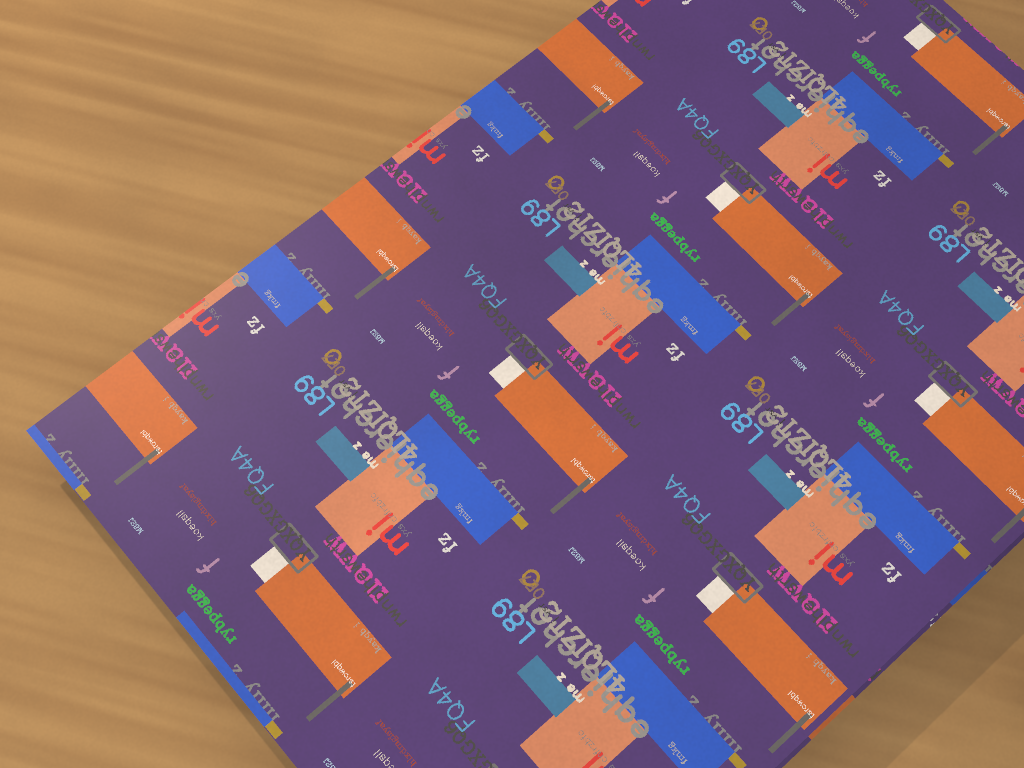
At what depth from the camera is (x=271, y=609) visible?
1.063ft

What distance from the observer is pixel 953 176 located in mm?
363

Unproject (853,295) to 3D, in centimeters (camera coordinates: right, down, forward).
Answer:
(8.0, -2.1, 35.1)

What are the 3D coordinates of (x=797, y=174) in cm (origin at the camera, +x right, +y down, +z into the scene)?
(6.9, -5.1, 36.3)

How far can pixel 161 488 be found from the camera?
334 millimetres

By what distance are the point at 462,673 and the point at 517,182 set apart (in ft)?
0.39

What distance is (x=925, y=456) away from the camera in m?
0.34

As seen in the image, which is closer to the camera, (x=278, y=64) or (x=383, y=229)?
(x=383, y=229)

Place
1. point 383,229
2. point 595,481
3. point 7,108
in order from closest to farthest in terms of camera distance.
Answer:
point 595,481 → point 383,229 → point 7,108

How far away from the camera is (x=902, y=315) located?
1.147ft

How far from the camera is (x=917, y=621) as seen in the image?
0.32 m

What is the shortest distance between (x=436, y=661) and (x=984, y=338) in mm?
147

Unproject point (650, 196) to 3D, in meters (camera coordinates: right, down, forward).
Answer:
(0.033, -0.045, 0.360)

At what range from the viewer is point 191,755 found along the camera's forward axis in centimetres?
32.6

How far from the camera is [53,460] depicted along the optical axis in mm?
336

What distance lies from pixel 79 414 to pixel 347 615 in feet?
0.26

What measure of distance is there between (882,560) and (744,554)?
0.03m

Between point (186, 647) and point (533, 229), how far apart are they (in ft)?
0.41

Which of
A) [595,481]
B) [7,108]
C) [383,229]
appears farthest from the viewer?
[7,108]

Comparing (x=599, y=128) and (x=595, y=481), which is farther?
(x=599, y=128)

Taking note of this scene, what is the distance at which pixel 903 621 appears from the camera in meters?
0.32

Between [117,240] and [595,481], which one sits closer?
[595,481]

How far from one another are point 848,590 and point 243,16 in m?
0.21
